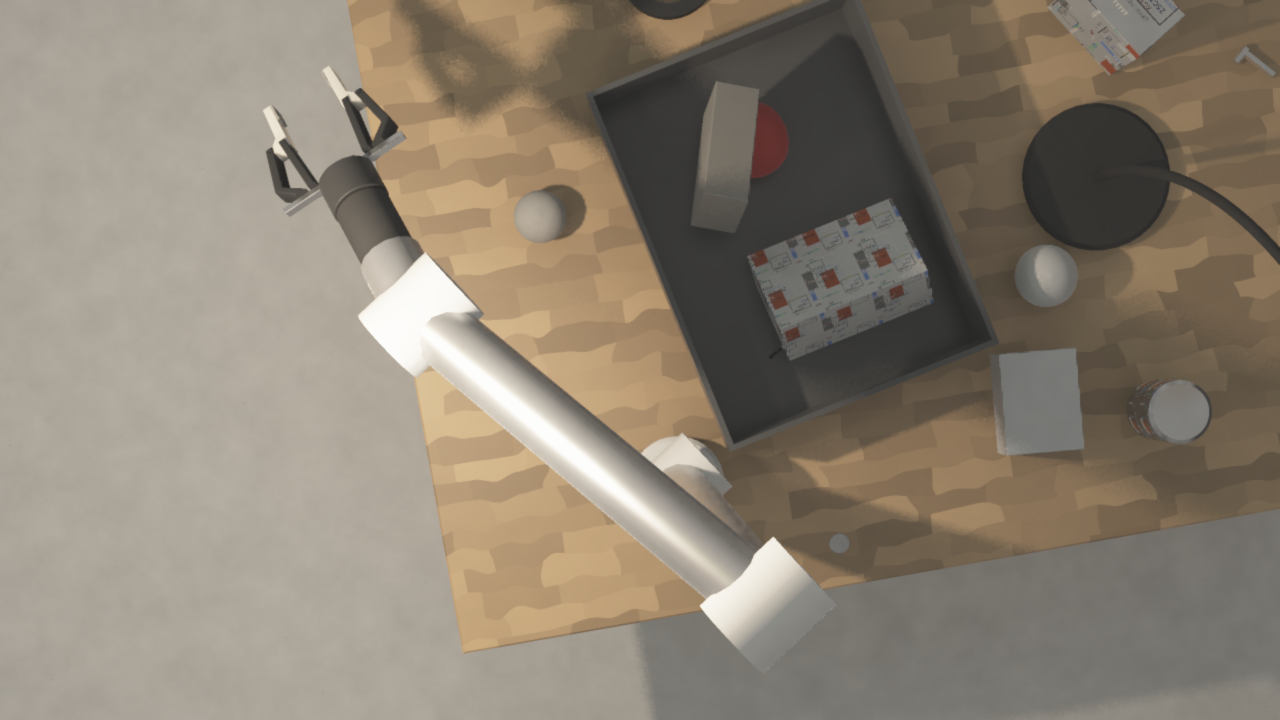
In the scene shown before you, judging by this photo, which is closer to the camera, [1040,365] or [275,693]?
[1040,365]

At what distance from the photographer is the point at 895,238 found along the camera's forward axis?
8.298 ft

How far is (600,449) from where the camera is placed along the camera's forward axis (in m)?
2.045

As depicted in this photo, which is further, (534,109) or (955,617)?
(955,617)

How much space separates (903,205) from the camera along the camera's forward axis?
2610mm

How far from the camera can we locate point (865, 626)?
321.8 centimetres

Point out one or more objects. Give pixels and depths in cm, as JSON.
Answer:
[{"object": "box", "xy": [1036, 401], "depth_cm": 254.4}]

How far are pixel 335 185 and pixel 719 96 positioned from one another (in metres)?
0.446

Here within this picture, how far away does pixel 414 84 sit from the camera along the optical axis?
2.613 meters

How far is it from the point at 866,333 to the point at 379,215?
0.646 m

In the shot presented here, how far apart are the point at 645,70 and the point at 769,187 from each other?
211 mm

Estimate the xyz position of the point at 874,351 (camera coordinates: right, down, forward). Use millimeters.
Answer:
(254, -9, 2610)

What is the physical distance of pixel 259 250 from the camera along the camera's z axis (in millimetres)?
3218

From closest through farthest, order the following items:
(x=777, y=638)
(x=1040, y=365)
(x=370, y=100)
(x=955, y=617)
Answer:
1. (x=777, y=638)
2. (x=370, y=100)
3. (x=1040, y=365)
4. (x=955, y=617)

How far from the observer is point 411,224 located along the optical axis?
8.573 feet

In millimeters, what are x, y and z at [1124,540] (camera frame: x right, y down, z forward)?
(647, 241, 3218)

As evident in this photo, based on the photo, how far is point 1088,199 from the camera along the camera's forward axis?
259.5cm

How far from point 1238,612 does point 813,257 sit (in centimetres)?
102.0
